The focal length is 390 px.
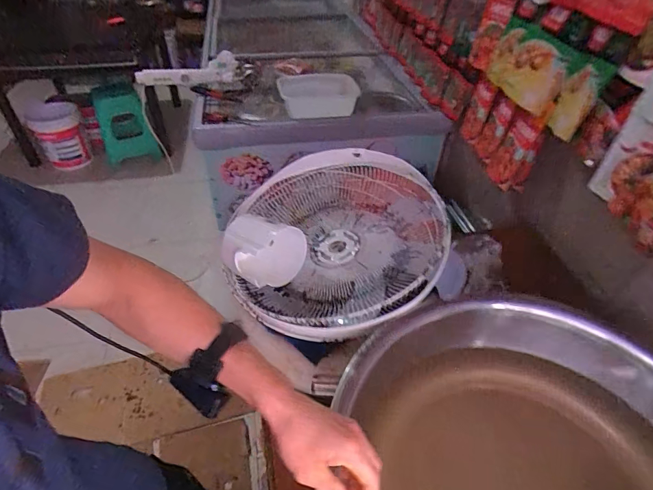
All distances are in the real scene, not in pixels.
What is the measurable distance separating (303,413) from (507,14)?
4.002 feet

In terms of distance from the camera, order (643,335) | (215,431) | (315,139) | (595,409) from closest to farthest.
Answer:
(595,409) < (643,335) < (215,431) < (315,139)

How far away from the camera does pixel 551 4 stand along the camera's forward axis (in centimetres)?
92.6

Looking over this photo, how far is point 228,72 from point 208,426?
4.644ft

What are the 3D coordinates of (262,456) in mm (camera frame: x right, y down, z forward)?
(-211, 697, 1290)

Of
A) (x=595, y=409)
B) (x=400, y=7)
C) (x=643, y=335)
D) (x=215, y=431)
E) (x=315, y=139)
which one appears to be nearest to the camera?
(x=595, y=409)

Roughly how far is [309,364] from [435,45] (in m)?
1.345

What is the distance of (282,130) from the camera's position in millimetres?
1513

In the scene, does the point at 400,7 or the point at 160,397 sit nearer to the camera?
the point at 160,397

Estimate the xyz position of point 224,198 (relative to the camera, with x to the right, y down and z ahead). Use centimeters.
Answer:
(-40.9, -18.6, 157.1)

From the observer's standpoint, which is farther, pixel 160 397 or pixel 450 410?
pixel 160 397

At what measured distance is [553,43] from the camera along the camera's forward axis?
0.935 metres

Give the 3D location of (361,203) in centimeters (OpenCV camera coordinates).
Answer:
(8.2, -9.6, 90.9)

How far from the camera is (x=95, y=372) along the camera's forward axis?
1.481m

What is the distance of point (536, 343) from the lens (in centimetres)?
70.9

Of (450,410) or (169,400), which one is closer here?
(450,410)

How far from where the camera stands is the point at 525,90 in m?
1.096

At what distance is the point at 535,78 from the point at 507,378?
0.764 meters

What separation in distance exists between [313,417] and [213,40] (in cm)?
216.7

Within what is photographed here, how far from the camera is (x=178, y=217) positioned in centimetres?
181.8

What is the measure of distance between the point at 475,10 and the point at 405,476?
133.3 centimetres

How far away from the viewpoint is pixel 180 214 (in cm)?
181.7

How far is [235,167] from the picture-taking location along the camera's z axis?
150.2cm
